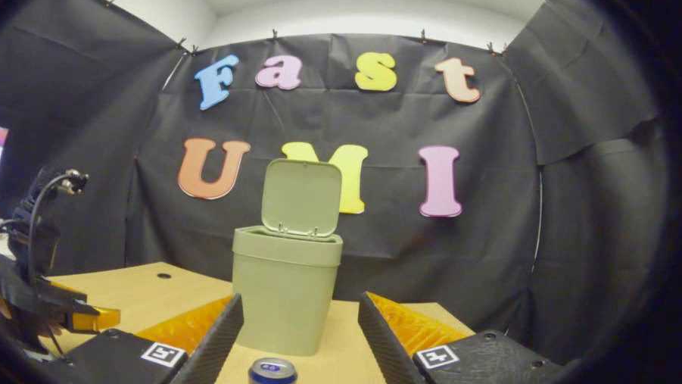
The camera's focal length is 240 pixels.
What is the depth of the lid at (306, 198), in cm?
59.5
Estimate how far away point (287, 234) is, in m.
0.590
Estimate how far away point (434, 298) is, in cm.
75.1
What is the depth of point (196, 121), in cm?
104.4
